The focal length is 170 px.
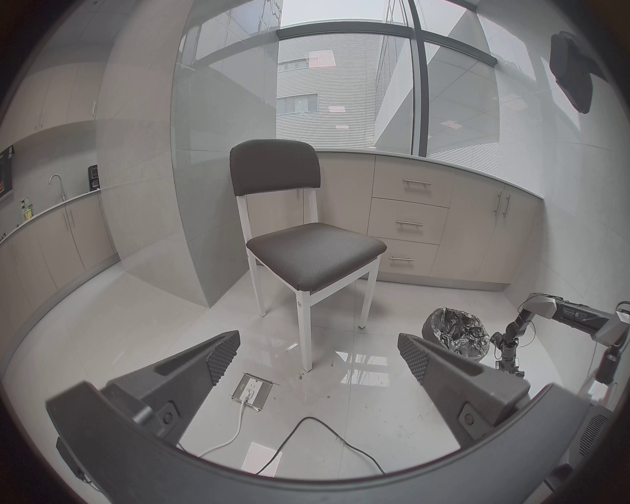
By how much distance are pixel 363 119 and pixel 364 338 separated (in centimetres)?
152.2

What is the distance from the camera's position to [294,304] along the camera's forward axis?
0.93 metres

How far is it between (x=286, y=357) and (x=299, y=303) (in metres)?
0.38

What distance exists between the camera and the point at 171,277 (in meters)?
0.81

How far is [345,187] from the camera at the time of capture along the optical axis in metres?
0.87

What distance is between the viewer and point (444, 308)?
0.53 metres

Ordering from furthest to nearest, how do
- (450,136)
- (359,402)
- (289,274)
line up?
(450,136) > (359,402) > (289,274)

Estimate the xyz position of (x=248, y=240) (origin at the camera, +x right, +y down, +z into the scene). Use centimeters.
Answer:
(-25.5, -5.0, 62.6)

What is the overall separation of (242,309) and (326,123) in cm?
150.0

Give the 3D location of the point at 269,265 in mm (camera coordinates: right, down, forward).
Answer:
(-128, 35, 468)

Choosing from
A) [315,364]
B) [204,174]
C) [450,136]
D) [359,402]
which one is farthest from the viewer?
[450,136]

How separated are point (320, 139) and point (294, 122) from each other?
28.3 cm

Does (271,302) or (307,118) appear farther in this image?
(307,118)

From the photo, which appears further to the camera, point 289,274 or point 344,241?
point 344,241

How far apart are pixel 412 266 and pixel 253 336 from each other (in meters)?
0.98

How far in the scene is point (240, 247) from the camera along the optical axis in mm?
1095

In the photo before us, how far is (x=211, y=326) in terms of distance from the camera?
73.3 cm

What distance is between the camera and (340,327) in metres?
0.78

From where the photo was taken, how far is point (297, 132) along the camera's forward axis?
4.161 feet

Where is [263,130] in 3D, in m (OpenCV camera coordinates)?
(-0.395, -0.930, 1.087)

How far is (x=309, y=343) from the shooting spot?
500 mm

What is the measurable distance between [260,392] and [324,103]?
73.07 inches

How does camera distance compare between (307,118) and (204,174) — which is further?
(307,118)
